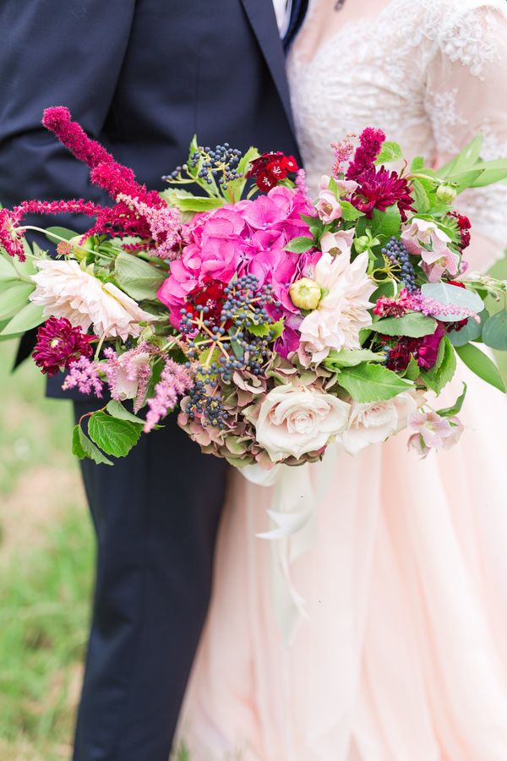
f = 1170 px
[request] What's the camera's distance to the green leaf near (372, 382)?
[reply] 98.0 centimeters
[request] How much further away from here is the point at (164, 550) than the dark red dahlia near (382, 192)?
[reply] 32.5 centimeters
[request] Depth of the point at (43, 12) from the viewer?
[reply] 114.7 centimeters
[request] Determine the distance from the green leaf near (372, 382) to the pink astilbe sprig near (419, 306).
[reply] 7.6 centimeters
